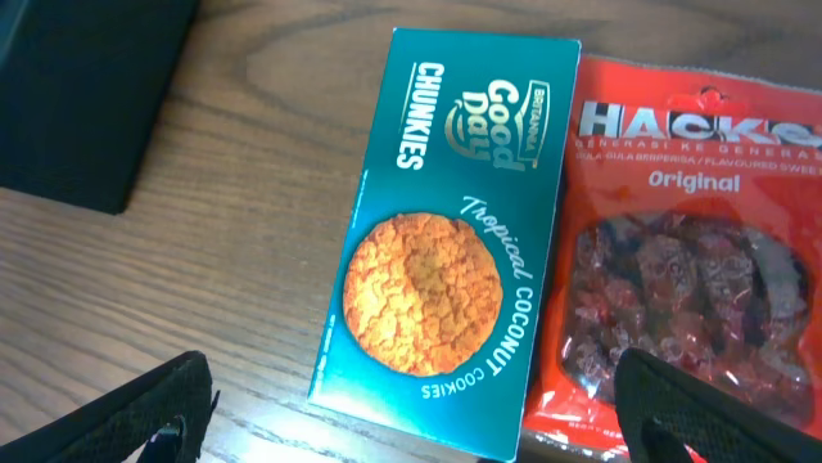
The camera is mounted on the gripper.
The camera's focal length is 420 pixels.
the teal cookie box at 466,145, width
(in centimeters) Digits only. 7.7
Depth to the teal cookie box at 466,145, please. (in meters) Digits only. 0.165
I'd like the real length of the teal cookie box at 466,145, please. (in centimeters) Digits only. 16.0
